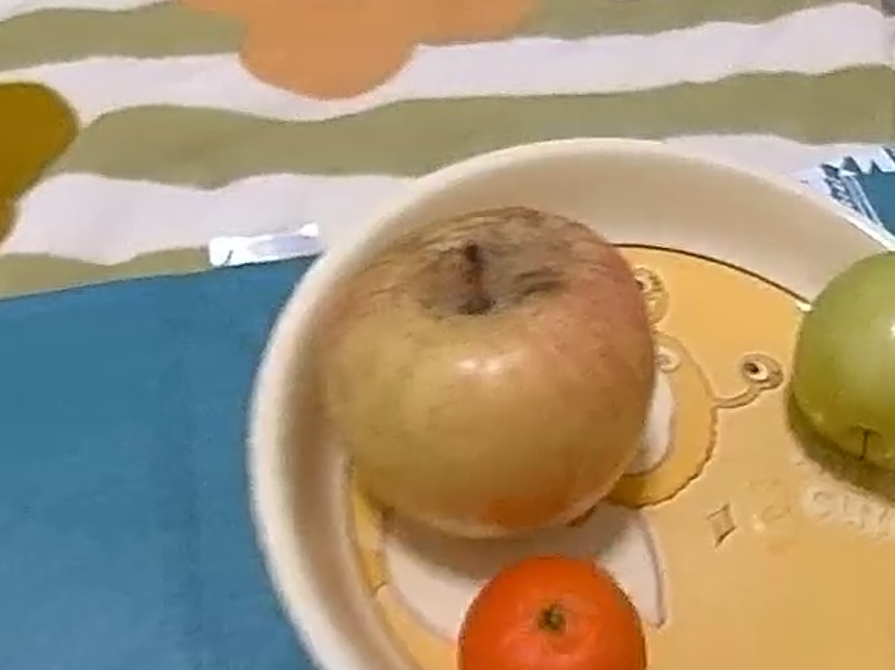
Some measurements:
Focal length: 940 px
Q1. Interpolating halfway from the green fruit at (x=892, y=357) toward the small mandarin at (x=553, y=652), is the new point to the right or left of where you started?
Options: left | right
A1. left

Q2. Starting at the green fruit at (x=892, y=357) in the picture, which horizontal direction leads toward the large apple at (x=487, y=372), right or left?
Options: right | left
A2. left

Q3. In top-left-origin pixel coordinates, would checking whether the y of the small mandarin at (x=553, y=652) exceeds the y of the large apple at (x=487, y=372) return true?
Options: no | yes
A3. yes

